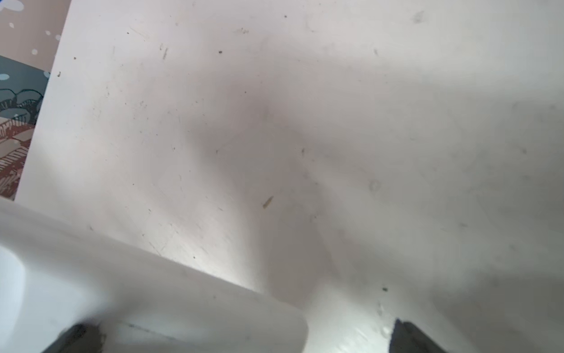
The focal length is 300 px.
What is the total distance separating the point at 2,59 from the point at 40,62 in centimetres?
4.9

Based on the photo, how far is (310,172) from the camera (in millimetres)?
156

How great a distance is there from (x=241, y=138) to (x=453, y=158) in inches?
4.27

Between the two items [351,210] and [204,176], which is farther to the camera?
[204,176]

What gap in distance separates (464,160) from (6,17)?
58.1cm

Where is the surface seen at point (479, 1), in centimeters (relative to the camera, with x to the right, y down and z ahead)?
(7.5, -6.4, 12.5)

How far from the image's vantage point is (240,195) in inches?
7.03

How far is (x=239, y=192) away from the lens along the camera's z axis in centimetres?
18.0

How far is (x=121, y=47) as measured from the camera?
28.4 cm

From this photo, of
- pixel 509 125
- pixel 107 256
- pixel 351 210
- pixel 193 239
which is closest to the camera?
pixel 107 256

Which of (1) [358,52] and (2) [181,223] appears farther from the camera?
(2) [181,223]

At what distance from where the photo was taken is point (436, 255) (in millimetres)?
124

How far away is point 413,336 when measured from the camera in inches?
3.59

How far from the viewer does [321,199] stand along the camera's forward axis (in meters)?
0.15

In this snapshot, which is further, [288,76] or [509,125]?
[288,76]

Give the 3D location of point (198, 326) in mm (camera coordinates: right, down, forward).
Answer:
(-26, 43, 93)

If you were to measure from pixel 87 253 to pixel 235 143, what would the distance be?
0.12 m

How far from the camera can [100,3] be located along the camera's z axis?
12.97 inches

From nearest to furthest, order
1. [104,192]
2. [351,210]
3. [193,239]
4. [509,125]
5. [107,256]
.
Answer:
[107,256] < [509,125] < [351,210] < [193,239] < [104,192]

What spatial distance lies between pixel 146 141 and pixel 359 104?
0.573 ft

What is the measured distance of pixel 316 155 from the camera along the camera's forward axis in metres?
0.15

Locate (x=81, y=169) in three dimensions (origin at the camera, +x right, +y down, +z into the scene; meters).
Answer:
(-0.216, -0.007, 0.302)

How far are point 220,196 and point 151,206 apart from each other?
74 millimetres
